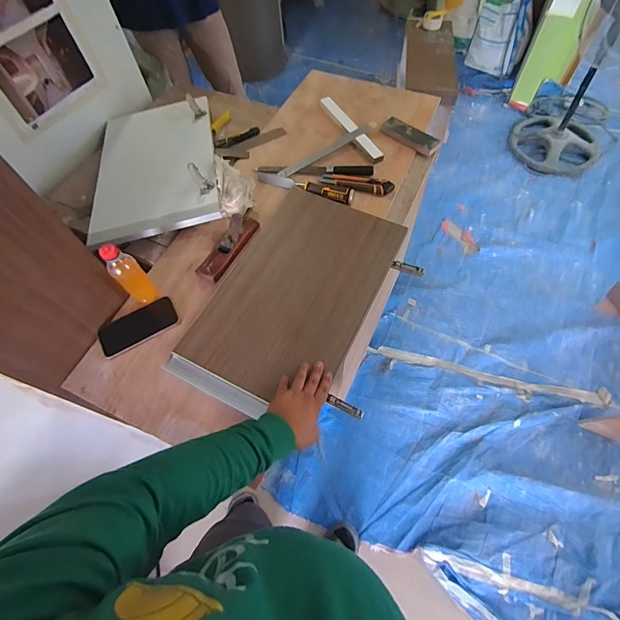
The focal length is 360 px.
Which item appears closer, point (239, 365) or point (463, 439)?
point (239, 365)

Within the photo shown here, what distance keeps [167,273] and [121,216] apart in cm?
24.4

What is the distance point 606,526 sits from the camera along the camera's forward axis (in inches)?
46.86

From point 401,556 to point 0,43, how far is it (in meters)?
1.77

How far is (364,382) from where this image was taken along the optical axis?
147.8 cm

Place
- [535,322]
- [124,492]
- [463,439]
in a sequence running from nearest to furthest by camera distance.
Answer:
[124,492], [463,439], [535,322]

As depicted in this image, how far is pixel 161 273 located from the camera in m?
0.87

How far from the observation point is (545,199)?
194.0 centimetres

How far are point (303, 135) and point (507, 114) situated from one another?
190.0 centimetres

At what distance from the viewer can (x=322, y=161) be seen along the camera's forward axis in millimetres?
1000

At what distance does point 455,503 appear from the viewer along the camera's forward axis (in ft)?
4.17

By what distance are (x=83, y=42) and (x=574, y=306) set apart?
6.722ft

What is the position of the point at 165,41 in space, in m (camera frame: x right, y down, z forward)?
(-0.567, -1.061, 1.398)

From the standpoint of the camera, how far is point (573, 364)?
4.880 feet

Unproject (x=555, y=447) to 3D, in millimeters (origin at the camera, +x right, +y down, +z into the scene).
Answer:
(905, 504, 1334)

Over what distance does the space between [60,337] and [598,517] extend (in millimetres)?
1643

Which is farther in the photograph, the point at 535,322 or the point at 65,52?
the point at 535,322

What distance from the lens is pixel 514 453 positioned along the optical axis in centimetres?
133.9

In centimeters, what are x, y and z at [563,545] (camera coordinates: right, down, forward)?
(81.9, 75.6, 118.2)

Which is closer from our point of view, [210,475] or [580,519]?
[210,475]

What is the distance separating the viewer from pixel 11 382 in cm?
68.5

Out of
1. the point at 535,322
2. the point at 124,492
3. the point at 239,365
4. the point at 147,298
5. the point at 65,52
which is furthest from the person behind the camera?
the point at 535,322

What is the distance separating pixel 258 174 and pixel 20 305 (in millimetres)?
620
